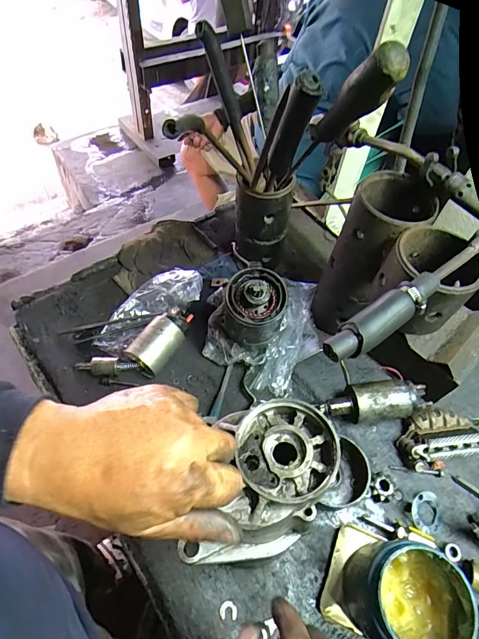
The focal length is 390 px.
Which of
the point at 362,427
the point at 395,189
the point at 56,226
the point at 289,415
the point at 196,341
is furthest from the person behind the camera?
the point at 56,226

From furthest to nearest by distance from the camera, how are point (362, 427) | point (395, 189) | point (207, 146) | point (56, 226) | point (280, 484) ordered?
point (56, 226), point (207, 146), point (362, 427), point (395, 189), point (280, 484)

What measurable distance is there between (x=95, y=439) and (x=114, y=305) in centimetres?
39.7

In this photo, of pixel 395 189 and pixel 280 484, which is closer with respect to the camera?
pixel 280 484

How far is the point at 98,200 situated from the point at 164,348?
2.041 m

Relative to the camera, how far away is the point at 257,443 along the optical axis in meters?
0.309

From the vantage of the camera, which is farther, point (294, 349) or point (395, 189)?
point (294, 349)

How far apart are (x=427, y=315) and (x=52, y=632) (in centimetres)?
39.5

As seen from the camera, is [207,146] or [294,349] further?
[207,146]

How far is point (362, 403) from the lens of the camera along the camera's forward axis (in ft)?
1.596

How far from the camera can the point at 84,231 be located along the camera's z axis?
7.001 ft

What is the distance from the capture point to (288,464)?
0.305 meters

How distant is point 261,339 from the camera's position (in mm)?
527

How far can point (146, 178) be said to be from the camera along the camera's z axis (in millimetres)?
2492

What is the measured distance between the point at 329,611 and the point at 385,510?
12.4 centimetres

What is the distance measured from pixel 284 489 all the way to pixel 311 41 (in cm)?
112.0

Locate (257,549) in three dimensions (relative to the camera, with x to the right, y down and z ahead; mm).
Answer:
(16, 195, 329)

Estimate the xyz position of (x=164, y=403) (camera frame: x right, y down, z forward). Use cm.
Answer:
(-4.9, 5.5, 25.5)

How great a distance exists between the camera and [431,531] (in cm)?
45.0

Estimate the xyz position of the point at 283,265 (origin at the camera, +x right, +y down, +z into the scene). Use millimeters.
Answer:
(74, -91, 651)

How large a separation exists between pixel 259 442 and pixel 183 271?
33.2 cm

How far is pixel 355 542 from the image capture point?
0.442 meters

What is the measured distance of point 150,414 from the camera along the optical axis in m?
0.248
